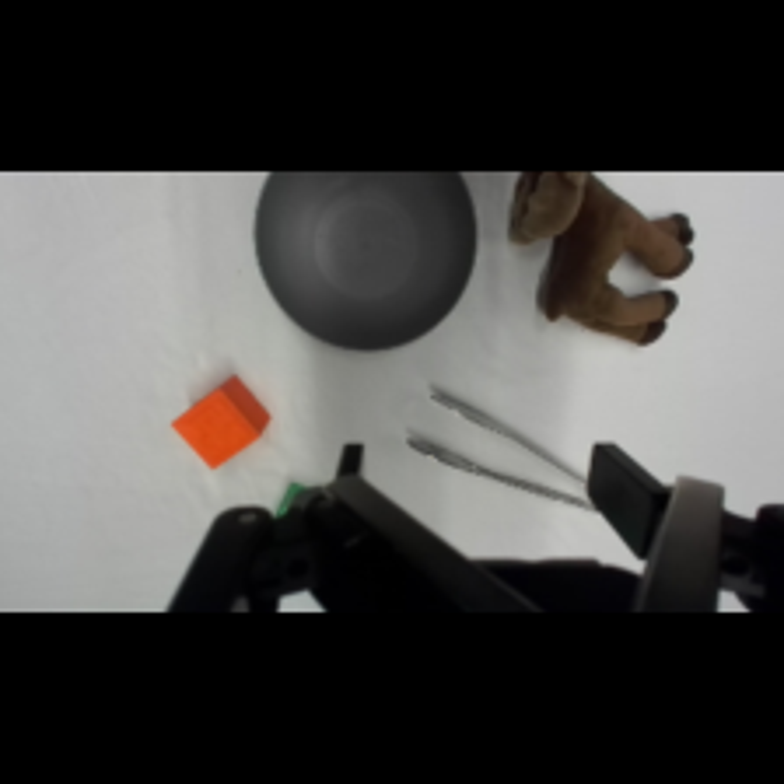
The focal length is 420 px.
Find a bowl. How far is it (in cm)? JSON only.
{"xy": [365, 257], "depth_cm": 39.3}
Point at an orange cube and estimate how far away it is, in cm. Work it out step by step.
Position in the image: (222, 421)
Edges: (194, 447), (253, 398)
Apparent span = √((253 - 194)² + (447 - 398)²) = 77 px
Actual span ≈ 6.7 cm
Distance = focal length × actual span / apparent span = 420 × 6.7 / 77 = 36.5 cm
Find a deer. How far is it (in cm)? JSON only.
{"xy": [596, 264], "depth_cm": 36.4}
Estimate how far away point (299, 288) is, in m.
0.37
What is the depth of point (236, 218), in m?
0.38
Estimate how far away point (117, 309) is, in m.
0.39
